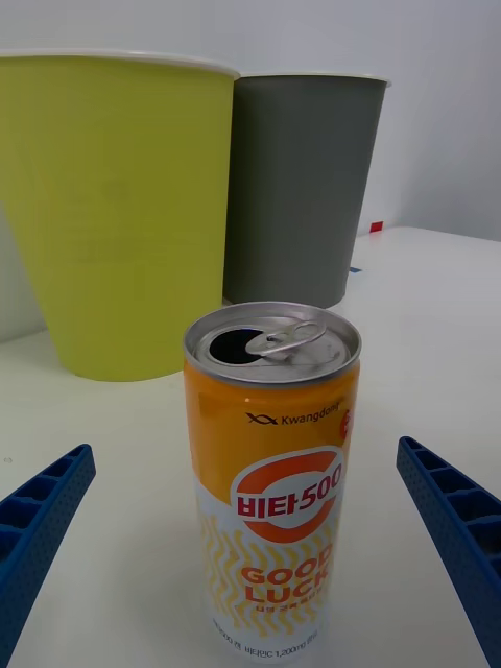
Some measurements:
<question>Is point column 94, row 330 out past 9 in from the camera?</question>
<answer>Yes</answer>
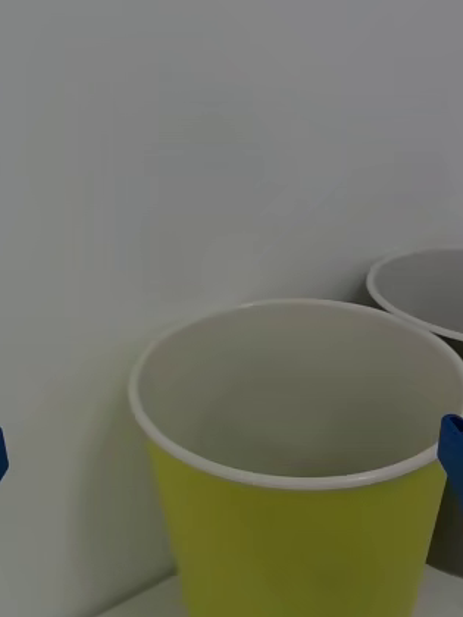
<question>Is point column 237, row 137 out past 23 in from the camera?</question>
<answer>No</answer>
